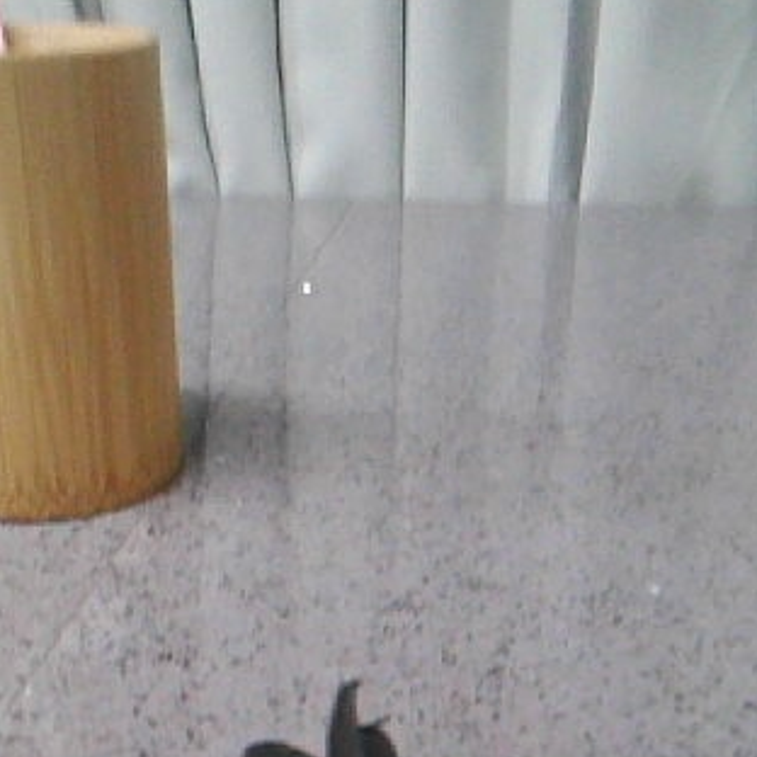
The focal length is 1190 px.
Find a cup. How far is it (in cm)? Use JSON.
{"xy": [23, 156], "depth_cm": 31.1}
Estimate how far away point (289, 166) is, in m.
0.766
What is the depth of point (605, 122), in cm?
71.3
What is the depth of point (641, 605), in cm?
31.1
